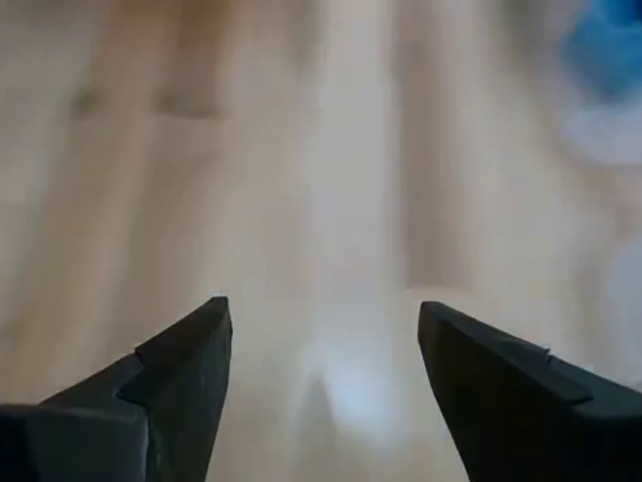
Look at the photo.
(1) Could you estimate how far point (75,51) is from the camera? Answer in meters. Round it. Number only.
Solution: 0.23
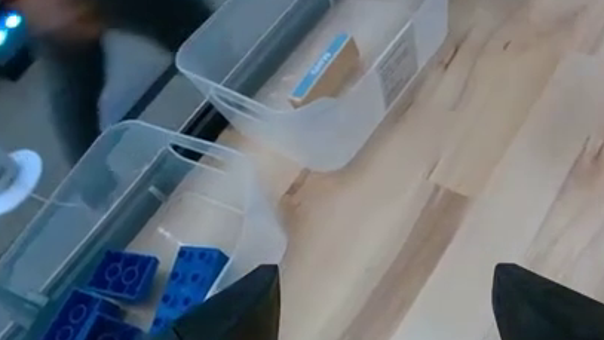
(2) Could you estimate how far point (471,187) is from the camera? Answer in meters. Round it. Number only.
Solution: 0.32
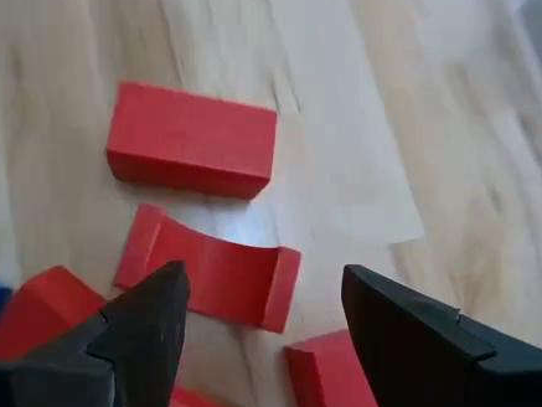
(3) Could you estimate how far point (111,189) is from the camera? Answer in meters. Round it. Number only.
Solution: 0.16
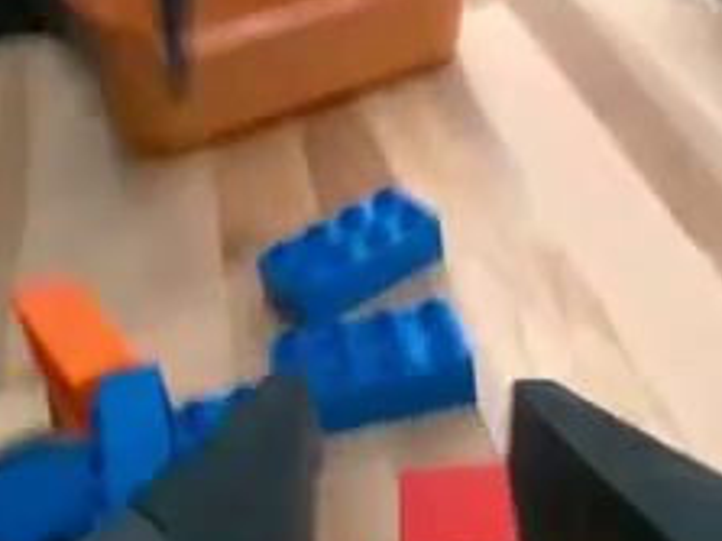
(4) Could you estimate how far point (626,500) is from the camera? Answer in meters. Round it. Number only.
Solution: 0.08
